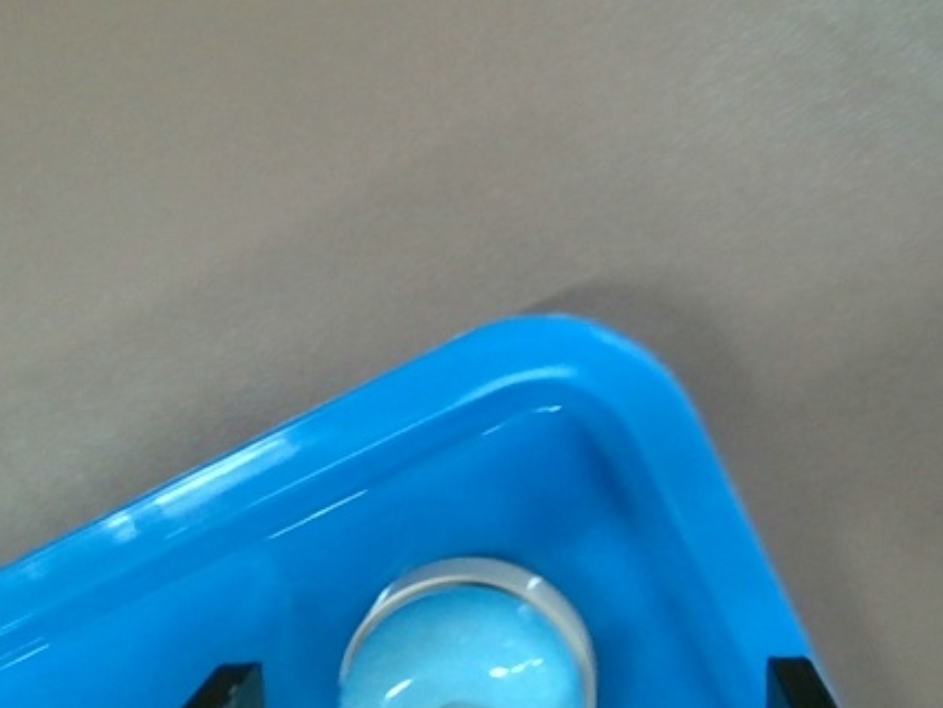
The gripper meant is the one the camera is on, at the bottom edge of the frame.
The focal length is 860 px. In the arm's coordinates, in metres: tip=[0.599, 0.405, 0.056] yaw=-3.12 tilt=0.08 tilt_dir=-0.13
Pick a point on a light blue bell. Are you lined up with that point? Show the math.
Light blue bell: pixel (468, 700)
Going straight down, the gripper lands at: (541, 583)
Offset right in the picture: about -0.014 m
Offset up in the picture: about -0.018 m
Picture right, in the arm's axes = (cos(yaw), sin(yaw)) = (cos(-3.12), sin(-3.12)) = (-1.000, -0.022)
Picture up, in the arm's axes = (-sin(yaw), cos(yaw)) = (0.022, -1.000)
Move = offset right * picture right + offset up * picture up = -0.014 * (-1.000, -0.022) + (-0.018) * (0.022, -1.000) = (0.014, 0.018) m
Target = tip + move = (0.599, 0.405) + (0.014, 0.018) = (0.613, 0.423) m
Distance to move = sqrt(0.014^2 + 0.018^2) = 0.023 m
Lined up (within 0.02 m)? 0.023 >= 0.02, so no
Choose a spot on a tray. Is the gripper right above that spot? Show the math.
Tray: pixel (194, 539)
Going straight down, the gripper lands at: (541, 583)
Offset right in the picture: about -0.078 m
Offset up in the picture: about 0.018 m
Picture right, in the arm's axes = (cos(yaw), sin(yaw)) = (cos(-3.12), sin(-3.12)) = (-1.000, -0.022)
Picture up, in the arm's axes = (-sin(yaw), cos(yaw)) = (0.022, -1.000)
Move = offset right * picture right + offset up * picture up = -0.078 * (-1.000, -0.022) + 0.018 * (0.022, -1.000) = (0.078, -0.016) m
Target = tip + move = (0.599, 0.405) + (0.078, -0.016) = (0.677, 0.389) m
Distance to move = sqrt(0.078^2 + (-0.016)^2) = 0.080 m
Lined up (within 0.02 m)? 0.080 >= 0.02, so no
